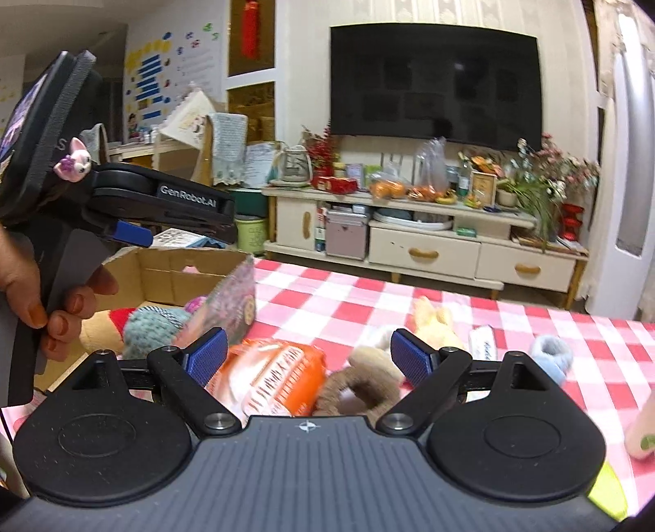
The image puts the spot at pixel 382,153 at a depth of 1.54 metres.
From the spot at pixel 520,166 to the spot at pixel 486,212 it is 0.36 metres.
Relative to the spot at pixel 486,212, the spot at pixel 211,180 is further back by 0.39 metres.
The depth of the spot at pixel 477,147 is 1.31 metres.
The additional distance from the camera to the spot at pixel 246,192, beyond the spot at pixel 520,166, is 0.54 metres.
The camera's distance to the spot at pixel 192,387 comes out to 0.07 metres.
